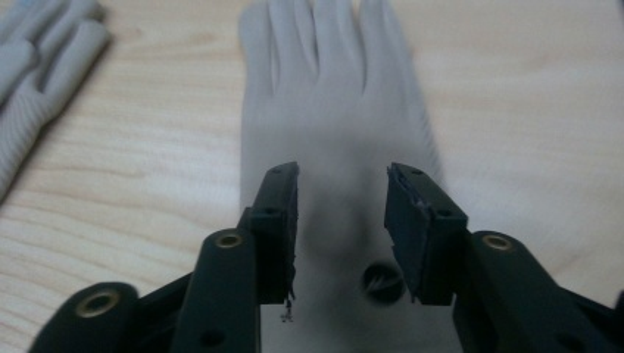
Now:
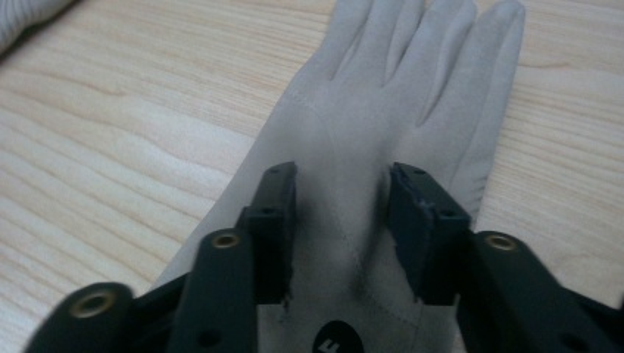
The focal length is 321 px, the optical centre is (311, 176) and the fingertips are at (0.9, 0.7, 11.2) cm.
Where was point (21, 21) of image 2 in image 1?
[36, 124]
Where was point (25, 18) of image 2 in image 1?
[39, 120]
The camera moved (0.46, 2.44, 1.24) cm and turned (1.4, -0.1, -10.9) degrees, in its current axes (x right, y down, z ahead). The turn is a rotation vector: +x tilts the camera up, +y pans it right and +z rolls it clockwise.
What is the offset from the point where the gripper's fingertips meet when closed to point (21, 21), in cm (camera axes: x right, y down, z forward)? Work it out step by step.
Match in image 1: (36, 124)
Lens distortion: small
Without the rotation = (36, 124) rotated by (-1.4, 0.1, 10.9) degrees = (52, 81)
Parallax in y = 81 - 21 = 60 px
Pixels from centre = 81 - 176 = -95 px
Depth = (focal length * move down - pixels from centre * move ahead) / parallax = (321 * 2.44 - (-95) * 1.24) / 60 = (783.24 - (-117.8)) / 60 = 901.04 / 60 = 15.0 cm
Right of the camera = (x - centre x) * depth / focal length = (21 - 311) * 15.0 / 321 = -13.6 cm
Down from the camera = (y - centre y) * depth / focal length = (21 - 176) * 15.0 / 321 = -7.2 cm
Offset = (right, down, depth) - fingertips = (-13.6, -7.2, 15.0) - (0.9, 0.7, 11.2) = (-14.5, -7.9, 3.8) cm
If I closed now, would that point be between the fingertips? no
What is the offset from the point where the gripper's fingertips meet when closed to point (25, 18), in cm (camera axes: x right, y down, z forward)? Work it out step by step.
Match in image 1: (39, 120)
Lens distortion: small
Without the rotation = (39, 120) rotated by (-1.4, 0.1, 10.9) degrees = (56, 78)
Parallax in y = 78 - 18 = 60 px
Pixels from centre = 78 - 176 = -98 px
Depth = (focal length * move down - pixels from centre * move ahead) / parallax = (321 * 2.44 - (-98) * 1.24) / 60 = (783.24 - (-121.52)) / 60 = 904.76 / 60 = 15.1 cm
Right of the camera = (x - centre x) * depth / focal length = (25 - 311) * 15.1 / 321 = -13.5 cm
Down from the camera = (y - centre y) * depth / focal length = (18 - 176) * 15.1 / 321 = -7.4 cm
Offset = (right, down, depth) - fingertips = (-13.5, -7.4, 15.1) - (0.9, 0.7, 11.2) = (-14.4, -8.1, 3.9) cm
If I closed now, would that point be between the fingertips? no
